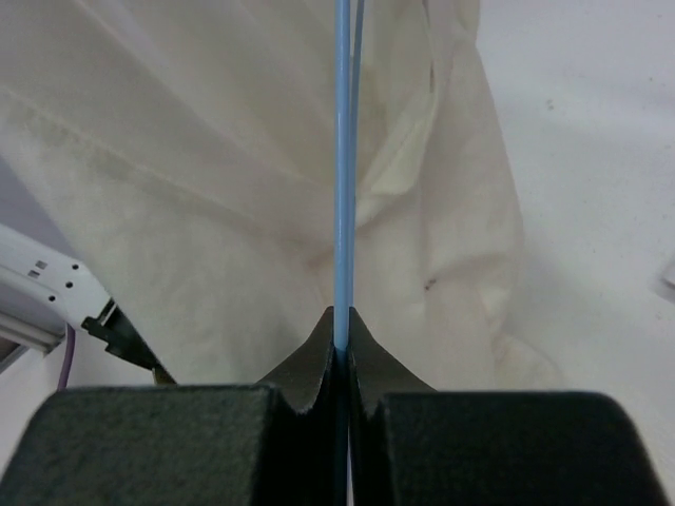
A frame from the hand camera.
- How much distance separates the camera from the surface at 360,362 (cm)?
= 9.5
- From where this photo was taken, how far away is the surface at 192,486 (cm)?
= 2.9
- Along the viewing direction, how far away is the surface at 577,261 (cm)?
= 37.5
